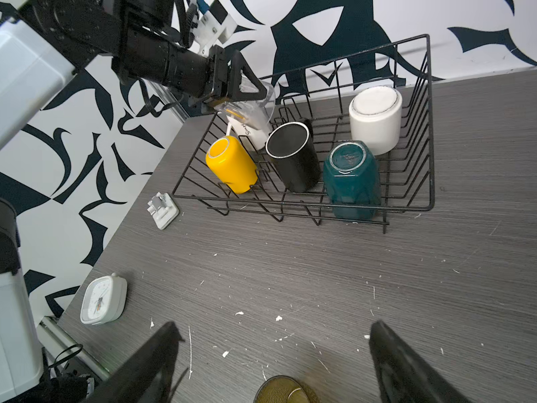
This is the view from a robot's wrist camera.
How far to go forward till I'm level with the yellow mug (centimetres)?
Roughly 37.1 cm ahead of the tips.
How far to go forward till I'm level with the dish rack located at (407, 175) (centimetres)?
Roughly 31.9 cm ahead of the tips.
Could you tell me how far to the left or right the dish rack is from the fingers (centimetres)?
24.2 cm to the right, approximately.
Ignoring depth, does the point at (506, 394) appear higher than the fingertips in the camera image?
No.
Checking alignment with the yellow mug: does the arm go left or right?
Left, no doubt.
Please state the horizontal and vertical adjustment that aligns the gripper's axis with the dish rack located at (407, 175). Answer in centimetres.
You'd move 24.2 cm to the right and 5.2 cm down.
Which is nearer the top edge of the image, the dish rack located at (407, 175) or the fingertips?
The dish rack located at (407, 175) is nearer the top of the image than the fingertips.
